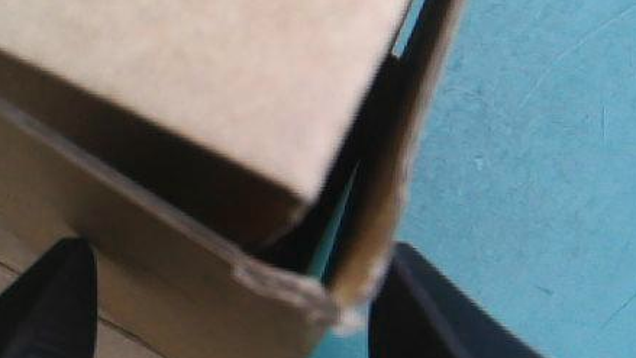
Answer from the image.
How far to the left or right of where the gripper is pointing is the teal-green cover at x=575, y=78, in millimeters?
Right 128 millimeters.
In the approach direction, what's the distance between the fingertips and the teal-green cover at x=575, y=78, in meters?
About 0.150 meters.
